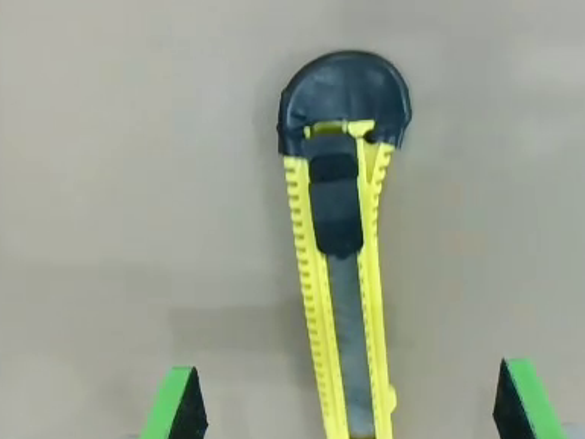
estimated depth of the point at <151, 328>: 0.18 m
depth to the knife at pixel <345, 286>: 0.17 m
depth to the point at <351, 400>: 0.18 m
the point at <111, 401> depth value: 0.19 m
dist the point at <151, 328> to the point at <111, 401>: 0.04 m
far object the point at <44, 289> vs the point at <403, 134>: the point at <44, 289>
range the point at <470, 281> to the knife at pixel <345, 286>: 0.04 m
